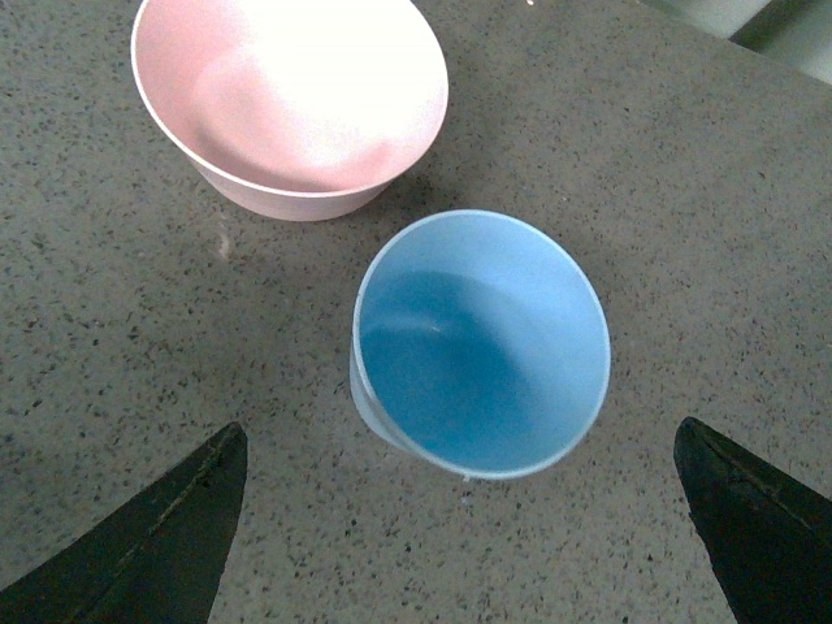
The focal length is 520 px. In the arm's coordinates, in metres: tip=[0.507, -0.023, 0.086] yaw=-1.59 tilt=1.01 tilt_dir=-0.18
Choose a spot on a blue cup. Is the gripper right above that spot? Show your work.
Blue cup: pixel (481, 354)
Going straight down, the gripper lands at: (413, 464)
Error right in the image ≈ 0.045 m
Error up in the image ≈ 0.059 m
Image right, in the arm's axes = (cos(yaw), sin(yaw)) = (cos(-1.59), sin(-1.59)) = (-0.019, -1.000)
Image up, in the arm's axes = (-sin(yaw), cos(yaw)) = (1.000, -0.019)
Move = error right × image right + error up × image up = 0.045 × (-0.019, -1.000) + 0.059 × (1.000, -0.019) = (0.058, -0.046) m
Target = tip + move = (0.507, -0.023) + (0.058, -0.046) = (0.565, -0.069) m
Length of the move = √(0.058² + (-0.046)²) = 0.074 m
Lined up (within 0.02 m)? 0.074 ≥ 0.02, so no
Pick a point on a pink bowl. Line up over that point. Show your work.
Pink bowl: pixel (299, 103)
Going straight down, the gripper lands at: (413, 464)
Error right in the image ≈ -0.043 m
Error up in the image ≈ 0.174 m
Image right, in the arm's axes = (cos(yaw), sin(yaw)) = (cos(-1.59), sin(-1.59)) = (-0.019, -1.000)
Image up, in the arm's axes = (-sin(yaw), cos(yaw)) = (1.000, -0.019)
Move = error right × image right + error up × image up = -0.043 × (-0.019, -1.000) + 0.174 × (1.000, -0.019) = (0.175, 0.040) m
Target = tip + move = (0.507, -0.023) + (0.175, 0.040) = (0.682, 0.017) m
Length of the move = √(0.175² + 0.040²) = 0.180 m
Lined up before moving (within 0.02 m)? 0.180 ≥ 0.02, so no
